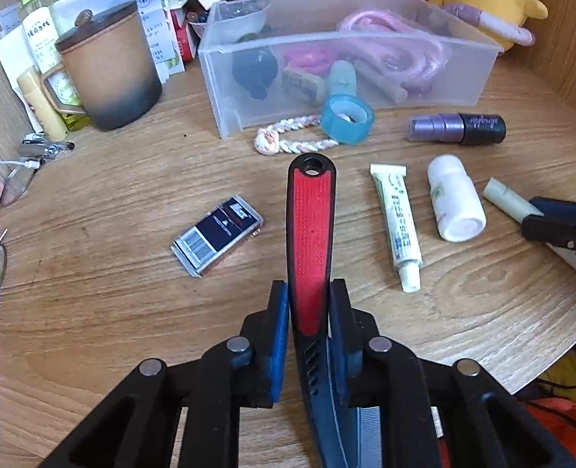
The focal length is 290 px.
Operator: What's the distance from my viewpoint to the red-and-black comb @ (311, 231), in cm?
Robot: 10.6
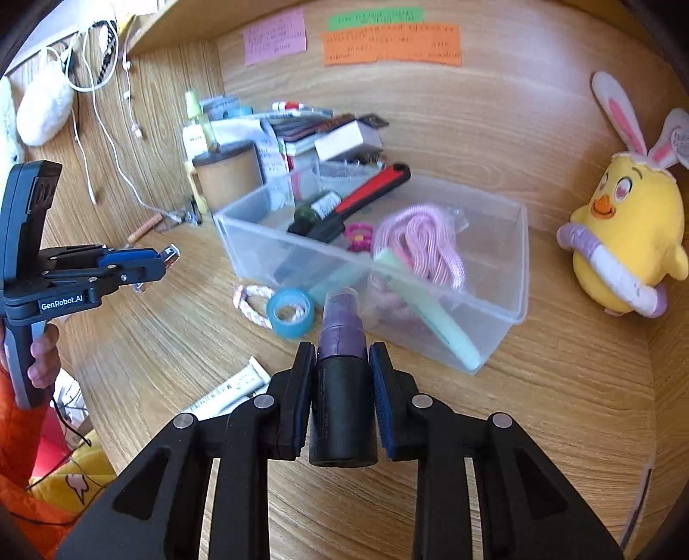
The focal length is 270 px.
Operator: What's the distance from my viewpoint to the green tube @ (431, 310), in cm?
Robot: 15.4
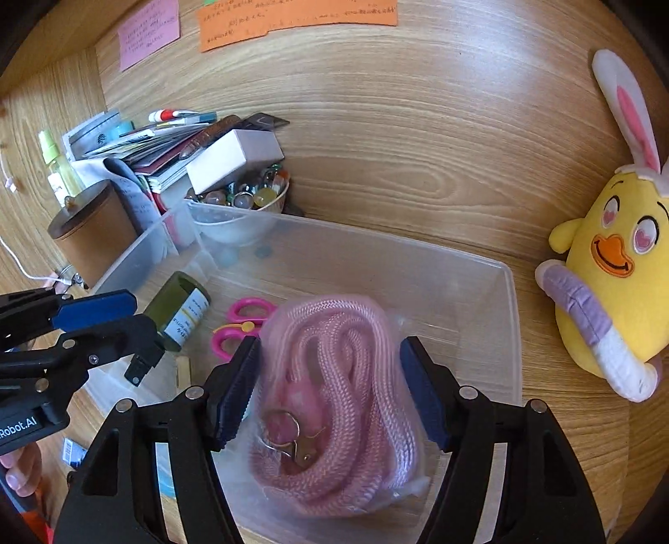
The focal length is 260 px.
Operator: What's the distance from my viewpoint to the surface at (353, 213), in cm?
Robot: 27.9
